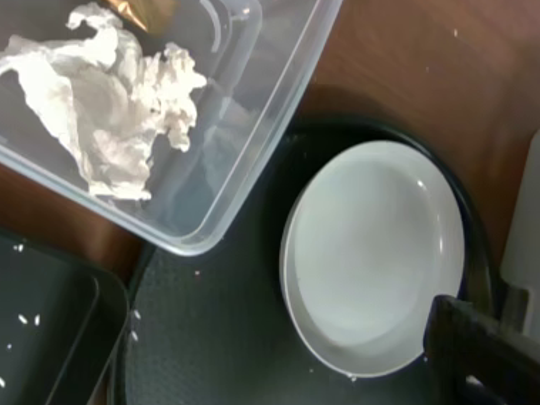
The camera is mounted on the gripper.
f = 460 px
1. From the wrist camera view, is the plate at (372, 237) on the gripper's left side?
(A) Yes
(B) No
B
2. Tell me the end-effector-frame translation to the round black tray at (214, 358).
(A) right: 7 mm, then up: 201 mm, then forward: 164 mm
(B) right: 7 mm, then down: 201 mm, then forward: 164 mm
B
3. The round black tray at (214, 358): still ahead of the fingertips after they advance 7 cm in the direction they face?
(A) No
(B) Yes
B
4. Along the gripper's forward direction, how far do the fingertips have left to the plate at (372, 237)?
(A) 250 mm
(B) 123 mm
A
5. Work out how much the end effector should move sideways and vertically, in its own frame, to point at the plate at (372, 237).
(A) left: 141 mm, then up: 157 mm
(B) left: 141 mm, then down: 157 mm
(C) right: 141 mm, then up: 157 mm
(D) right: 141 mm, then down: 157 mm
D
